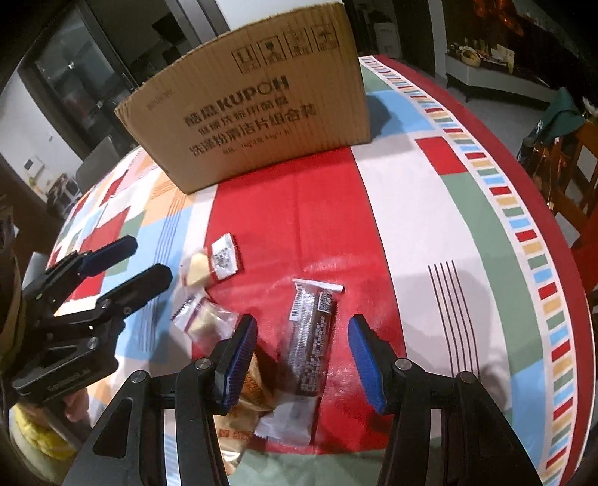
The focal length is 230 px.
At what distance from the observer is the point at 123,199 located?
363mm

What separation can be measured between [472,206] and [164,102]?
11.20 inches

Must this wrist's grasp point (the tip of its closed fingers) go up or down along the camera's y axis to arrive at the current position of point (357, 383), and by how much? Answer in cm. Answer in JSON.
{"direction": "down", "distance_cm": 3.9}

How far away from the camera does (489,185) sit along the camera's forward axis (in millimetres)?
151

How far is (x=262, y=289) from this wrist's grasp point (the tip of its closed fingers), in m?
0.053

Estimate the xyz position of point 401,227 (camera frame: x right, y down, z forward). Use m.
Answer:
(0.074, -0.022, 0.161)

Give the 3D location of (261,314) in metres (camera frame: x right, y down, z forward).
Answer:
(-0.029, 0.041, 0.161)

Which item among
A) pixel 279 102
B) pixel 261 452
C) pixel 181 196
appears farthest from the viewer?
pixel 181 196

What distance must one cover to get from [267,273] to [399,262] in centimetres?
9.8

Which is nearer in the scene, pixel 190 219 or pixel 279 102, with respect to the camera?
pixel 279 102

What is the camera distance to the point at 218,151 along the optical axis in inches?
8.30

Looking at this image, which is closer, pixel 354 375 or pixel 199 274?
pixel 354 375

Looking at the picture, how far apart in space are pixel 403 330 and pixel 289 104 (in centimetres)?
19.9

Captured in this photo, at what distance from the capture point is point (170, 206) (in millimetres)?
270

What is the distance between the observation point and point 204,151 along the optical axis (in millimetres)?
209

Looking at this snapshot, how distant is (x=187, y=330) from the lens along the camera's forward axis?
16.0cm

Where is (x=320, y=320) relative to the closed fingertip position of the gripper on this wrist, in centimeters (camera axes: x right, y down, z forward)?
(0.9, 0.1, 0.5)

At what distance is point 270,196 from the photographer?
0.216 meters

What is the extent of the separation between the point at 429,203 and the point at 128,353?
0.323 metres

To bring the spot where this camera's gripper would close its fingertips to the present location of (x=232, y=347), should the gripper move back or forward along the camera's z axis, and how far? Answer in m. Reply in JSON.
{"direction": "back", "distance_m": 0.041}

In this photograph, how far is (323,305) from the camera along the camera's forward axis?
5.44 inches

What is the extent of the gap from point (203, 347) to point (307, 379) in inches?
3.38

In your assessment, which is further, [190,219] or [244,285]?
[190,219]

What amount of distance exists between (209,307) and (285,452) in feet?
0.391

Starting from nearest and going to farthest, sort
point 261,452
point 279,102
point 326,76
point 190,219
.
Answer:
point 261,452
point 326,76
point 279,102
point 190,219

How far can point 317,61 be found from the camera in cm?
13.4

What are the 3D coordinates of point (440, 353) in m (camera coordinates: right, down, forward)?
(0.084, 0.059, 0.113)
